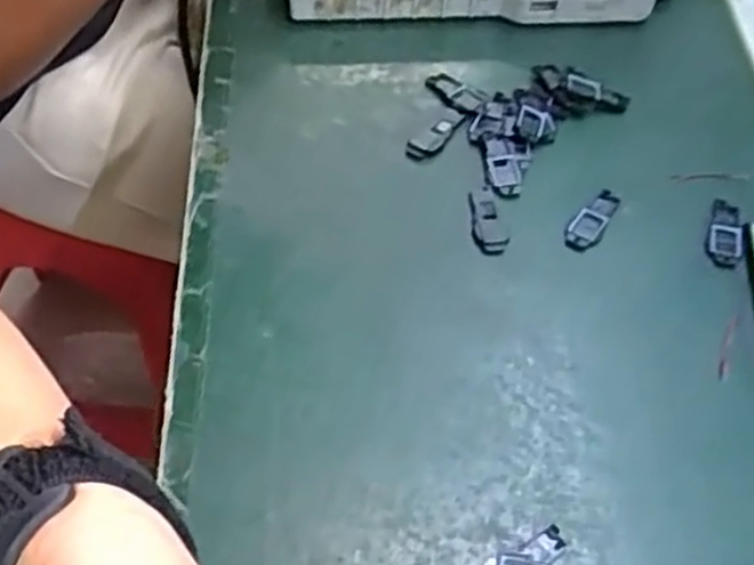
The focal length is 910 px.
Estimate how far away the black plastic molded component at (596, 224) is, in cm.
43.1
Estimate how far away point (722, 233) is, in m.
0.425
